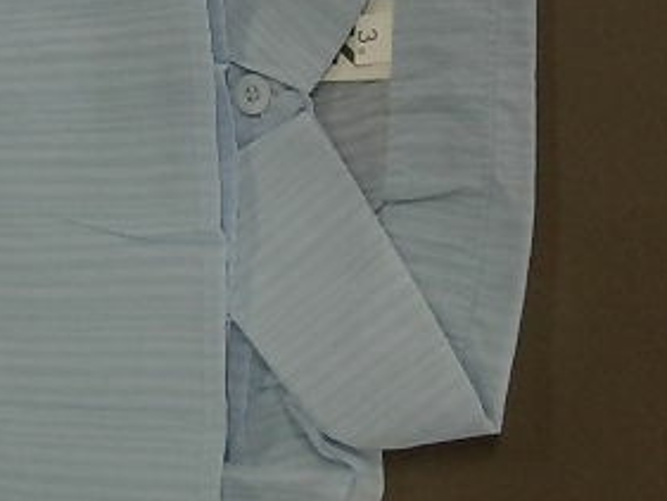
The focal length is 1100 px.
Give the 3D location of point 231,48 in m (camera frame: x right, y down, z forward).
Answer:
(-0.032, -0.063, 0.336)

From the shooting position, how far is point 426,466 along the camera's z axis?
325mm

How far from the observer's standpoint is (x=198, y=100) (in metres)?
0.336

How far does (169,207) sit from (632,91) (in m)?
0.140

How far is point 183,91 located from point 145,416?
103 mm

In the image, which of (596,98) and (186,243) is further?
(186,243)

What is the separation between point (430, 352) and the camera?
1.039 feet

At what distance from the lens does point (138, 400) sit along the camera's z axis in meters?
0.346

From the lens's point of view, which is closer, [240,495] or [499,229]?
[499,229]

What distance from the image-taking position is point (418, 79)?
319 millimetres

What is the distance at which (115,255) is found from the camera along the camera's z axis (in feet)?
1.143

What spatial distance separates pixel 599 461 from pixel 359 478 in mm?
67

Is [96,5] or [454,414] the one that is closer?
[454,414]

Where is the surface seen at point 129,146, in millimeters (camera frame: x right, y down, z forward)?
(-65, -33, 344)

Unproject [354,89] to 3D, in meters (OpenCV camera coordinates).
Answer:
(0.006, -0.048, 0.327)

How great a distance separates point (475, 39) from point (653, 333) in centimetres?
9.4

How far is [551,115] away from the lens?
0.314m

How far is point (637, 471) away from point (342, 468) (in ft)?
0.266

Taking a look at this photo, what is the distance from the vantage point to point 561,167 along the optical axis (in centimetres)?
31.4

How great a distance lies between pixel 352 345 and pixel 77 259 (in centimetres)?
9.6

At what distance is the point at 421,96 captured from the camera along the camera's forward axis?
319 millimetres
